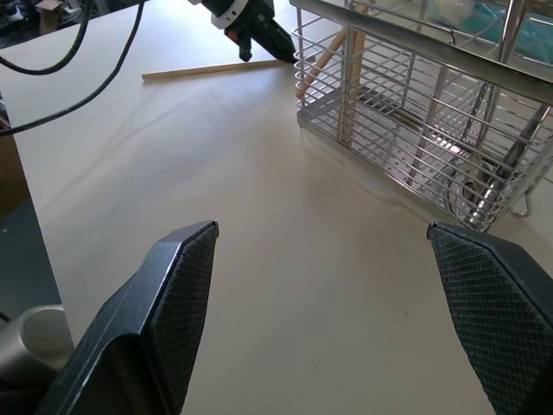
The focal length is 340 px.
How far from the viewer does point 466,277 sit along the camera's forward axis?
0.265 ft

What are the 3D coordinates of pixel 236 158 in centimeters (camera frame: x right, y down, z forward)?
(-3.7, -5.0, 35.4)

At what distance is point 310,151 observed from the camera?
35.1 cm

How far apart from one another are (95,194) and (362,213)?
10.16 inches

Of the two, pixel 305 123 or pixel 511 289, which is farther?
pixel 305 123

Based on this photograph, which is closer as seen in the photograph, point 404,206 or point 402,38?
point 402,38

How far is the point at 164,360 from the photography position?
0.061 meters

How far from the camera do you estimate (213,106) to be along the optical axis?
0.415 meters

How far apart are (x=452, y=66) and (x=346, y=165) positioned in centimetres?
15.7

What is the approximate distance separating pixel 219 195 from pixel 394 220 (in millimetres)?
159

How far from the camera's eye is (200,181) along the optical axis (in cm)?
33.7

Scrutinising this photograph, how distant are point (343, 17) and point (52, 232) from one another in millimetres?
306

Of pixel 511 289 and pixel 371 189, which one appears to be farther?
pixel 371 189

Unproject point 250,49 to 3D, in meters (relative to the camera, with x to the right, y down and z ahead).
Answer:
(-0.028, -0.202, 0.438)

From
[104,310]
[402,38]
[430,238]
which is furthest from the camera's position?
[402,38]

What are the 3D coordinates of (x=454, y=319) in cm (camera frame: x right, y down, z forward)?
(4.7, 2.9, 8.7)

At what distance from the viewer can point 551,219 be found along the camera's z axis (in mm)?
276

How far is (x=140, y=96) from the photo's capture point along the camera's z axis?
0.443 meters

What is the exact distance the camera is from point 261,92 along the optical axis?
0.425 meters

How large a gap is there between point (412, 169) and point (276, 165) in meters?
0.128

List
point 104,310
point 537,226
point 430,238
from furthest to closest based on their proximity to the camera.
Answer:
point 537,226 > point 430,238 > point 104,310

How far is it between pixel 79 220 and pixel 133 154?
3.68 inches

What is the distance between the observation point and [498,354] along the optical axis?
0.068 meters
